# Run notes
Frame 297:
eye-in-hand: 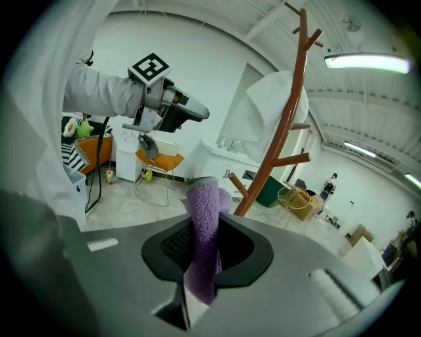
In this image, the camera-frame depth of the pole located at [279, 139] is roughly 210 mm.
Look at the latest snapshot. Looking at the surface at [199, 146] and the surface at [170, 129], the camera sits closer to the surface at [170, 129].
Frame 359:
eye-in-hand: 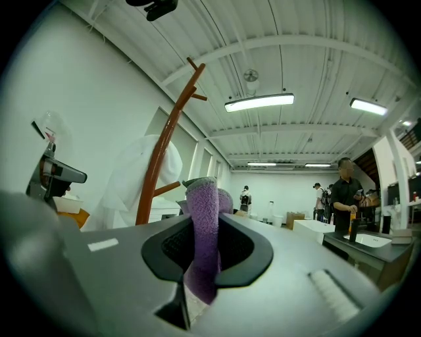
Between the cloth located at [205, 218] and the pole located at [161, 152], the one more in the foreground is the cloth.
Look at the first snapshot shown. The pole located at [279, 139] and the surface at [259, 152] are 72 mm apart.
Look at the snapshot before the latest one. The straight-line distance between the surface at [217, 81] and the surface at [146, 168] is 1749 mm.
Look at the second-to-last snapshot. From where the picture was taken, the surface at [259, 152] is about 271 mm away.
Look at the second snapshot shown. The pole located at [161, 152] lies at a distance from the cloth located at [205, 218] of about 233 mm.
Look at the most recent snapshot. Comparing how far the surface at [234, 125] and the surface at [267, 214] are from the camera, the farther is the surface at [267, 214].
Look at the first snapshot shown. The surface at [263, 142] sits 252 mm from the camera.
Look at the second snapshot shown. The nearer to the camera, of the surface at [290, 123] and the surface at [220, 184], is the surface at [290, 123].
